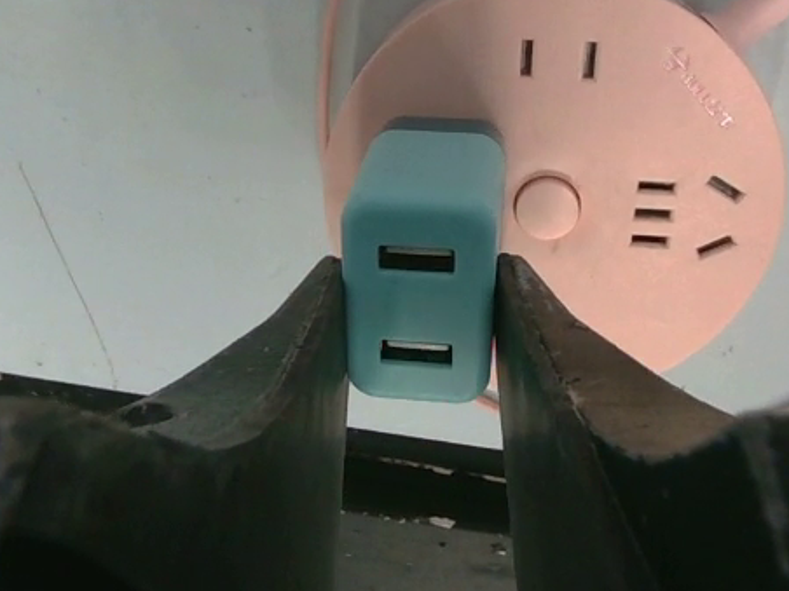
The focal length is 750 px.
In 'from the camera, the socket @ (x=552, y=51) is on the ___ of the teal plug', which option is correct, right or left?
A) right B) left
A) right
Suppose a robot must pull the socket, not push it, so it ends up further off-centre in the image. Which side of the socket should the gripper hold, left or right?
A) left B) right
B) right
